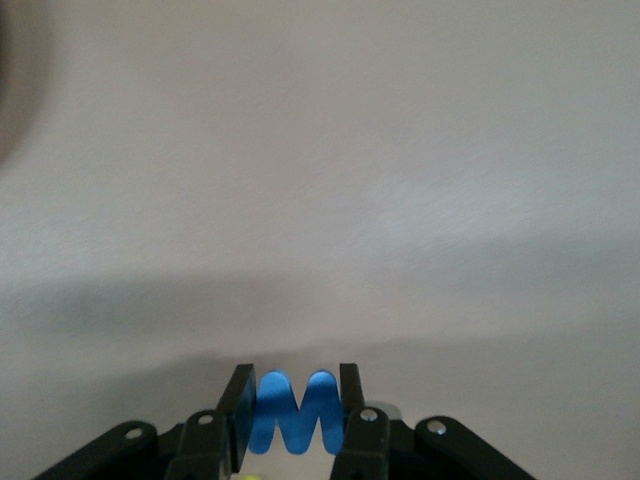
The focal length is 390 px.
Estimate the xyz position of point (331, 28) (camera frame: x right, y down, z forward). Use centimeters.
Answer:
(0.6, -12.8, 23.0)

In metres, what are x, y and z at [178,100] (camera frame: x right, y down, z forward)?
(-0.082, -0.081, 0.220)

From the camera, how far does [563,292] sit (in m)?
0.23

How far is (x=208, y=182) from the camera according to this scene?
0.717 ft

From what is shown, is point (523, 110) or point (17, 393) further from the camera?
point (523, 110)

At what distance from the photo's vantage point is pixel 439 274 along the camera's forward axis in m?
0.23

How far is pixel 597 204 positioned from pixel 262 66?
0.22 m

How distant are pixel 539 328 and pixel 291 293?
0.15 m

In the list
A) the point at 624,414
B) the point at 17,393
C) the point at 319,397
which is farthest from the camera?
the point at 624,414

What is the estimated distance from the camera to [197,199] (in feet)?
0.71

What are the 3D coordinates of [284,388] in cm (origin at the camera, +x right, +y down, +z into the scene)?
(-1.5, 5.9, 15.4)

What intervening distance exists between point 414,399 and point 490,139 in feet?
0.53

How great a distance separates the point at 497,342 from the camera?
0.23 meters

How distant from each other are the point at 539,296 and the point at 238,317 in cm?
17.8

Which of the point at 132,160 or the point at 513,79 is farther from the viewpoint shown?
the point at 513,79

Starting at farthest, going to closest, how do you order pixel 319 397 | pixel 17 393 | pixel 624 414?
1. pixel 624 414
2. pixel 17 393
3. pixel 319 397

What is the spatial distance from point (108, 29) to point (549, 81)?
26.6cm

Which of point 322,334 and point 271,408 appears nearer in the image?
point 271,408

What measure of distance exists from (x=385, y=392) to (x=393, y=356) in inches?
0.82

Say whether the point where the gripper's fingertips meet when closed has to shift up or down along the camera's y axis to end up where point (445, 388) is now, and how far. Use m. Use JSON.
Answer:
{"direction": "down", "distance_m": 0.025}

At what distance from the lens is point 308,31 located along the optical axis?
0.23 meters

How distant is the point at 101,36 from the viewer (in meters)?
0.22

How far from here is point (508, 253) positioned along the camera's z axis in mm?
230

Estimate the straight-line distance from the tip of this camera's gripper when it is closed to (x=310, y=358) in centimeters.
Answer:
5.4

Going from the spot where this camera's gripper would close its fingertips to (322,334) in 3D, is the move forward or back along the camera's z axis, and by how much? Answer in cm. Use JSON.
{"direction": "forward", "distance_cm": 5.5}

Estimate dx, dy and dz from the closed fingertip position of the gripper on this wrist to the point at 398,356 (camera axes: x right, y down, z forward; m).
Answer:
(0.055, 0.006, 0.058)

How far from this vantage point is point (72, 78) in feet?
0.71
